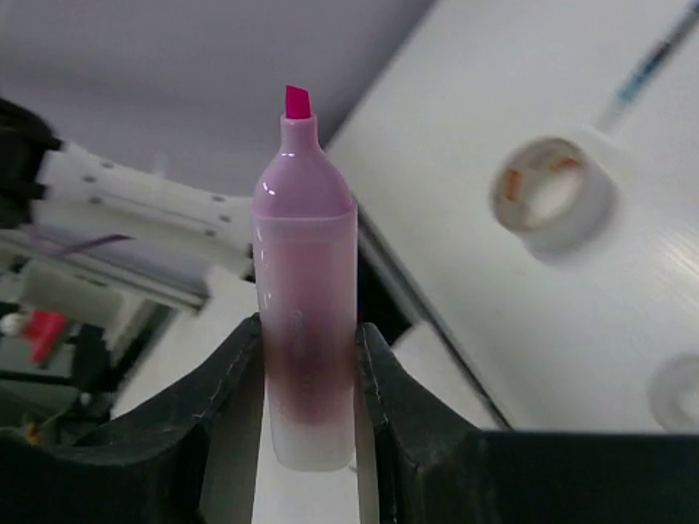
In camera coordinates, the spot at pixel [541, 172] has a depth of 50.4 centimeters.
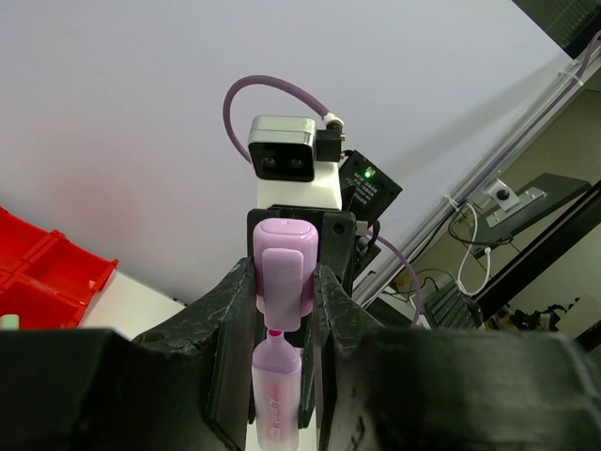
In camera coordinates, the spot at pixel [69, 217] has a depth of 80.5 centimeters.
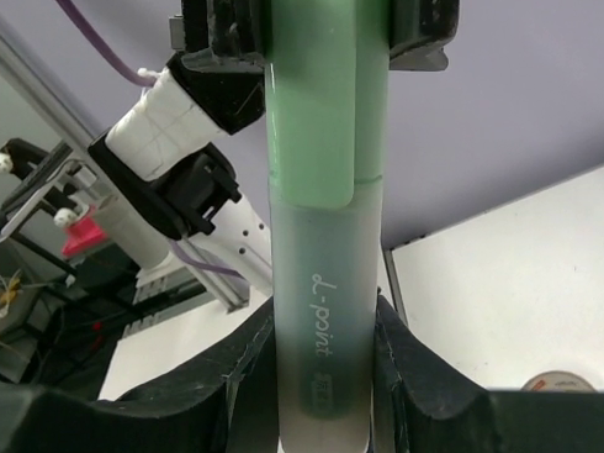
In camera coordinates, the spot at pixel [510, 101] has a depth of 71.8 centimeters.
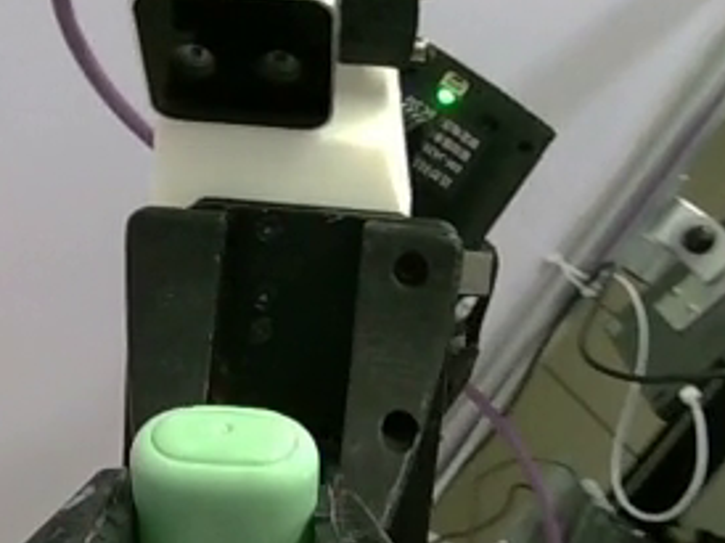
In camera coordinates, the spot at pixel [17, 340] has a depth of 72.9 centimeters.
